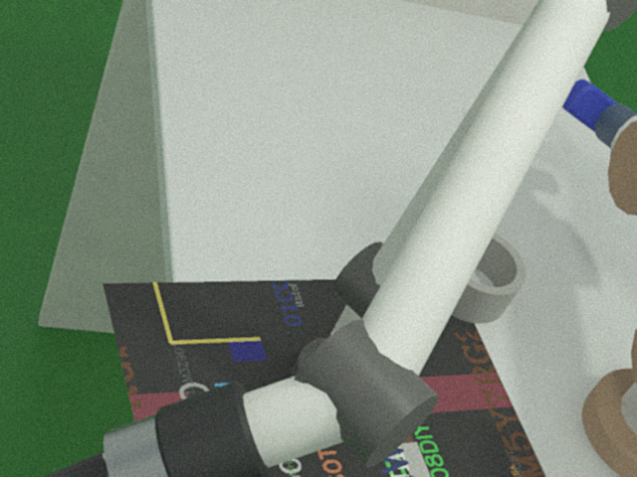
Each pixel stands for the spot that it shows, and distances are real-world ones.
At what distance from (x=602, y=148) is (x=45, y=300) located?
0.977 metres

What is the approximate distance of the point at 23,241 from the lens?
217.5 centimetres

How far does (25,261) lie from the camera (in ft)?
7.038

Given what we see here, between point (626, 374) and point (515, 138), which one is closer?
point (515, 138)

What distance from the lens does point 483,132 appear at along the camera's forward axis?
0.768 m

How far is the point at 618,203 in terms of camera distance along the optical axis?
124.5 cm

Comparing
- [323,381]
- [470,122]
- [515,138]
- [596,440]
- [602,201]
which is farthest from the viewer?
[602,201]

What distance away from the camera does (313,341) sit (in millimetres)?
1122

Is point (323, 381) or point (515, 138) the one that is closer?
point (323, 381)

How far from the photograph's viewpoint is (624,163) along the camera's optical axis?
4.074 feet

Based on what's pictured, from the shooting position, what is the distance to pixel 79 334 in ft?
6.807

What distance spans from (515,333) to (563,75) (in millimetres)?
526

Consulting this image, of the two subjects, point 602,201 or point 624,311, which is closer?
point 624,311

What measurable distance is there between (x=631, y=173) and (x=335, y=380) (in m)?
0.633

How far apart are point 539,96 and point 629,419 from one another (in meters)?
0.511

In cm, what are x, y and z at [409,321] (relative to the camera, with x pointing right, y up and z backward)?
(5.5, -5.0, -71.7)

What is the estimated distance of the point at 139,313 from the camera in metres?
1.118

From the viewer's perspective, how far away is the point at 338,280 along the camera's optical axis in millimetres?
1019

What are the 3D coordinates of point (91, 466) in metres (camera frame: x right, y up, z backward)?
(-0.143, -0.143, -0.747)

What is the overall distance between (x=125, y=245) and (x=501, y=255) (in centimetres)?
82.6

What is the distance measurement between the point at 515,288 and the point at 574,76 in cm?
47.5

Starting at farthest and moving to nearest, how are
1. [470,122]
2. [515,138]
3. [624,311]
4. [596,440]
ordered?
[624,311] > [596,440] > [470,122] > [515,138]

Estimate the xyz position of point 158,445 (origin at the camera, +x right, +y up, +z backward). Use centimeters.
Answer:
(-9.4, -12.2, -70.0)
